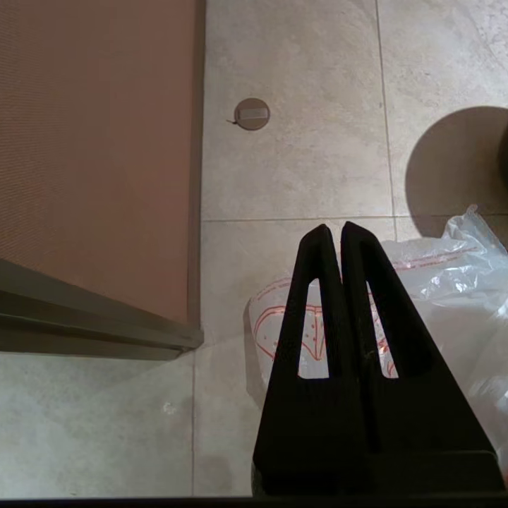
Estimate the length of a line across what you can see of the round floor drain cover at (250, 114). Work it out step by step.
Actual size ≈ 5.6 cm
Endpoints: (234, 114), (269, 114)
Size in pixels = 269 - 234 = 35 px
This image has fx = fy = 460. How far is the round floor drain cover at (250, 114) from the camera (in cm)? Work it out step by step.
Distance = focal length · actual size / size in pixels = 460 · 5.6 / 35 = 73.6 cm
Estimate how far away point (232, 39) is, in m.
0.781
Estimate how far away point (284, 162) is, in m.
0.723
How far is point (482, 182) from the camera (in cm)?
71.9
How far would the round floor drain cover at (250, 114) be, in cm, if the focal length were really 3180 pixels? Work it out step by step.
Distance = focal length · actual size / size in pixels = 3180 · 5.6 / 35 = 508.8 cm
